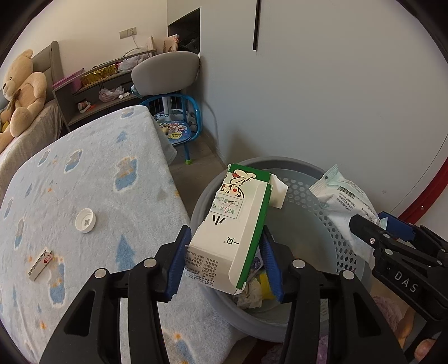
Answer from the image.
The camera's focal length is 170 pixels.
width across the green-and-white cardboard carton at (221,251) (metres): 0.037
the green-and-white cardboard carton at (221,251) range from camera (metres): 0.098
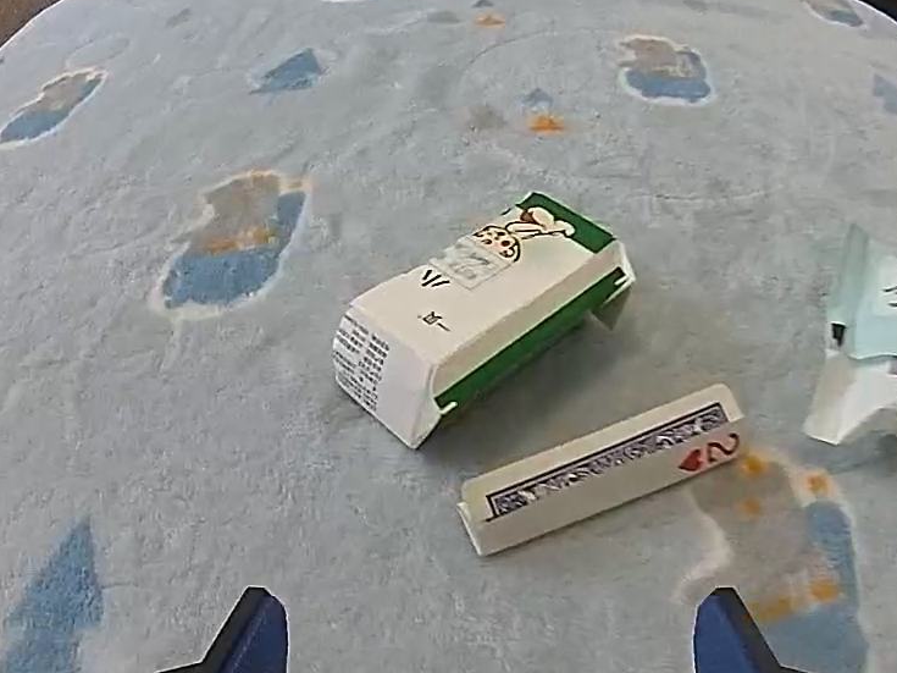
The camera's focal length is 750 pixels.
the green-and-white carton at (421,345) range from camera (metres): 0.197
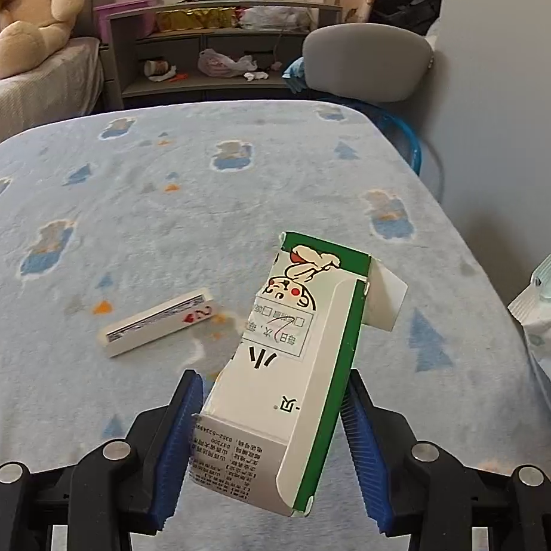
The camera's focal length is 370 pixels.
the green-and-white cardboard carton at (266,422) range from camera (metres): 0.097
